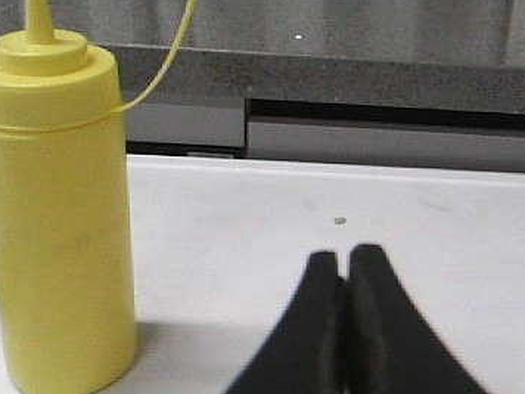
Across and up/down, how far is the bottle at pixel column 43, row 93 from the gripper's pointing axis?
125mm to the left, 28mm down

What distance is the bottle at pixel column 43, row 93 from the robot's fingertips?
219mm

